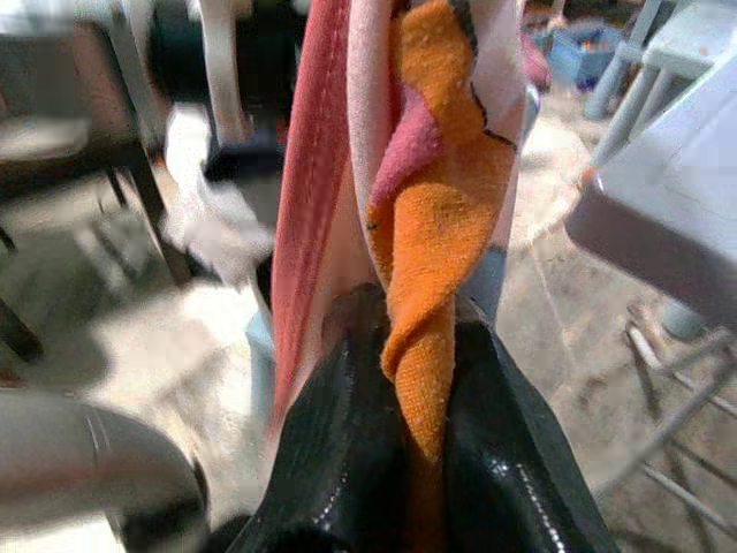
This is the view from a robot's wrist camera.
From this vantage point, how far off is pixel (386, 240)? Tell me briefly.
6.6 centimetres.
If I'm looking through this camera, how far away is pixel (105, 419)? Tell me briefly.
Looks like 40.2 centimetres.
Relative to the camera, is pixel (708, 164) farther off than pixel (217, 394)? Reply YES or NO.
NO
please estimate depth for pixel (53, 373)
Answer in a sentence.
It's about 94.8 centimetres away.
I'm trying to figure out if pixel (313, 189) or pixel (555, 366) is closer to the camera. Which? Answer in a sentence.
The nearer one is pixel (313, 189).
how far is it pixel (555, 366) to pixel (105, 419)
Tell me briefly.
About 87.6 centimetres.
